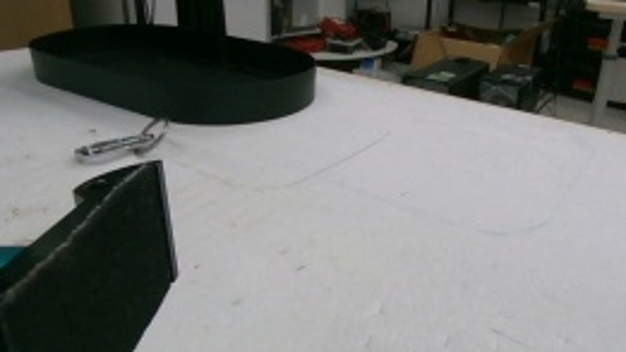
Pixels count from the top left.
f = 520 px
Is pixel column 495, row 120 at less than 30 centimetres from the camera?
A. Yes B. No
B.
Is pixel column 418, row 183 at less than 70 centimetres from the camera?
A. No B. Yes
B.
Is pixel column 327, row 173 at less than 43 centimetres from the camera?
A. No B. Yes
B.
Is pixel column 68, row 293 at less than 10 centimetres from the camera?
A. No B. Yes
B.
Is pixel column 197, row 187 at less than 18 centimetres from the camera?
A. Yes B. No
B.
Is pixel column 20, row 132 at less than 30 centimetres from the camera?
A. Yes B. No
B.
